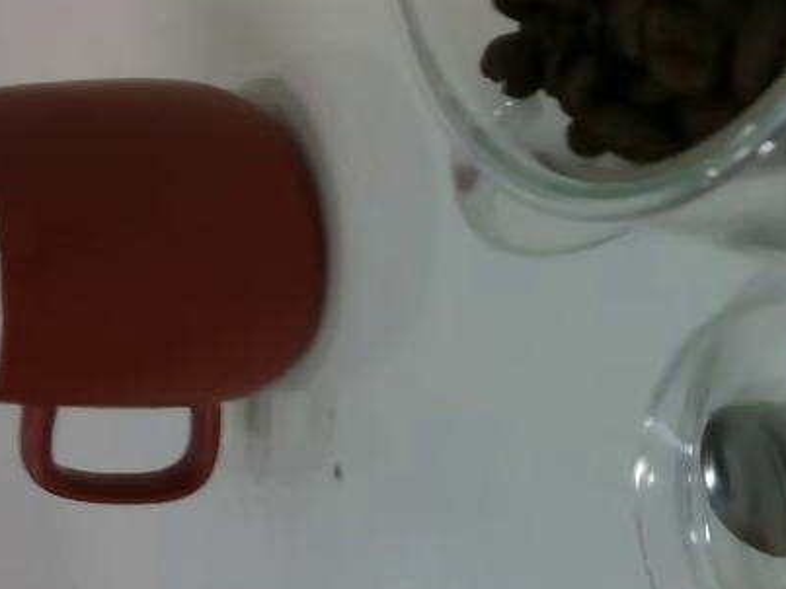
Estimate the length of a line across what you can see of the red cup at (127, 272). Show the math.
Actual size ≈ 12.4 cm
Opposite edges: (127, 80), (127, 502)
Size in the image = 502 - 80 = 422 px
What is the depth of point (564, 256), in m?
0.26
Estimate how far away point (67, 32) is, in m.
0.49
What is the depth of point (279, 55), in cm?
35.0
